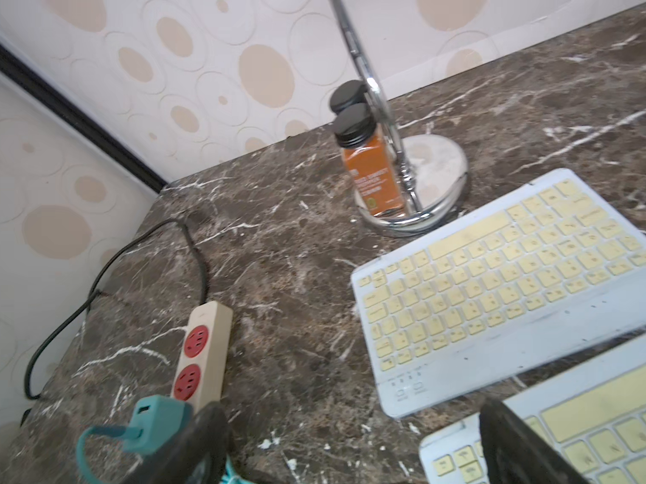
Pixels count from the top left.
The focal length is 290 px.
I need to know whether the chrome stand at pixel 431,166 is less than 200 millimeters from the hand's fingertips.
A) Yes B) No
B

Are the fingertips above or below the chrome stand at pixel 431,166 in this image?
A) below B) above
A

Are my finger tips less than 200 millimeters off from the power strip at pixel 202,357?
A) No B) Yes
A

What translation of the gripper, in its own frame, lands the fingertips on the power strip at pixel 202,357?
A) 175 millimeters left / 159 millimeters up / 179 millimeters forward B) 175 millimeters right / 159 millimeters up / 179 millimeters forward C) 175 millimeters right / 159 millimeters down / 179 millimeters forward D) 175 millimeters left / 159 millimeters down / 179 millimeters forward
D

